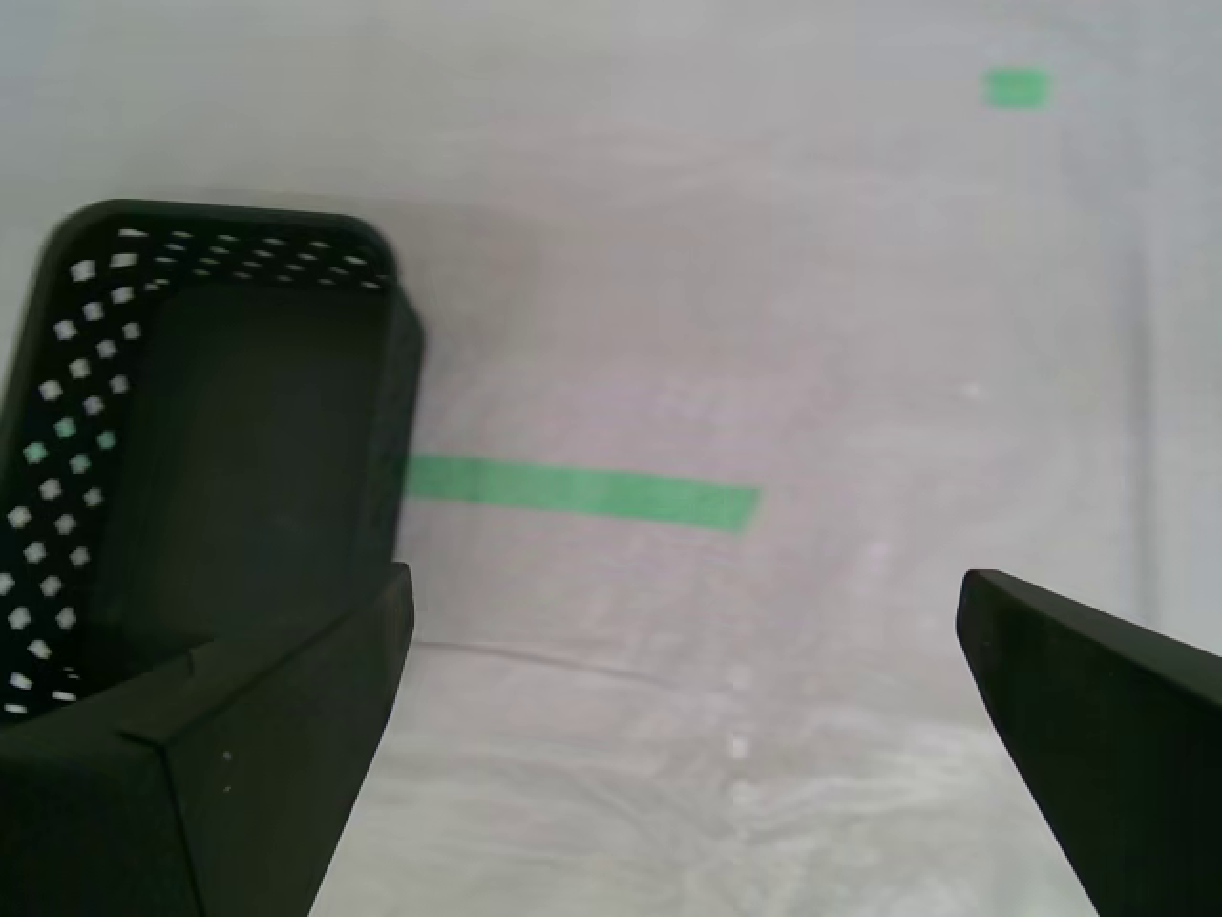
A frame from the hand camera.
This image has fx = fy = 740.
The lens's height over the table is 30.7 cm.
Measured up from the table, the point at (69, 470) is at 3.0 cm.
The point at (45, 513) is 3.6 cm above the table.
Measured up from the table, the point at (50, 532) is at 3.1 cm.
